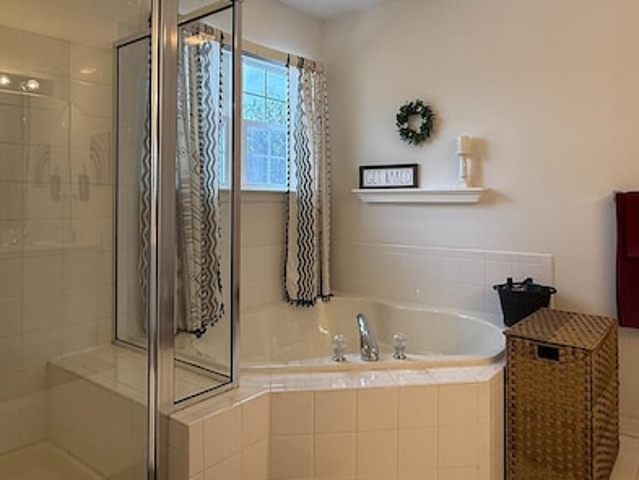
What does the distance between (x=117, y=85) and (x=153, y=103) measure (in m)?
0.49

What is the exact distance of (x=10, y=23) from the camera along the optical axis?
194cm

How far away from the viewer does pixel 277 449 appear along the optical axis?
74.0 inches

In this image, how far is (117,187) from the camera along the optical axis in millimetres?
2108

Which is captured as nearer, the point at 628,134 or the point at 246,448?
the point at 246,448

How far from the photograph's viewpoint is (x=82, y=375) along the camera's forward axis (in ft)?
6.95

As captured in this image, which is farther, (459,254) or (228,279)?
(459,254)

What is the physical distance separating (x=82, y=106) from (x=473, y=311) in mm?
2314

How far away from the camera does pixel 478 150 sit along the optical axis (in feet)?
9.15

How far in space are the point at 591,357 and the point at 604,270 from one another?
2.54 ft

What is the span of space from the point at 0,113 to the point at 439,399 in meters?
2.09

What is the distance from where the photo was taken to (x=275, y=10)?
3014mm

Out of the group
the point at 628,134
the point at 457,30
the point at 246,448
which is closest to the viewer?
the point at 246,448

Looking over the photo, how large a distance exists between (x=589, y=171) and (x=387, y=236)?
1.25 meters

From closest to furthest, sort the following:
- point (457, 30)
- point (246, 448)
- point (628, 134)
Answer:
1. point (246, 448)
2. point (628, 134)
3. point (457, 30)

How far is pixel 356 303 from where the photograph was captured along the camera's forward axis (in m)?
3.21

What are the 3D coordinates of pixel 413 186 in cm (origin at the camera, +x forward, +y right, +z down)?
(303, 60, -35)

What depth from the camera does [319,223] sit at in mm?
3177

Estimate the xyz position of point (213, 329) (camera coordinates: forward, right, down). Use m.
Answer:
(2.00, -0.42, 0.35)

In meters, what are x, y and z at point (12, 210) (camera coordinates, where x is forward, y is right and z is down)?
(2.04, -1.28, -0.13)

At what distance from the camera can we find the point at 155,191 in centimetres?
178

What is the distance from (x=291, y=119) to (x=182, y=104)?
1264 mm

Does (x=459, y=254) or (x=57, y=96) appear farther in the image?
(x=459, y=254)
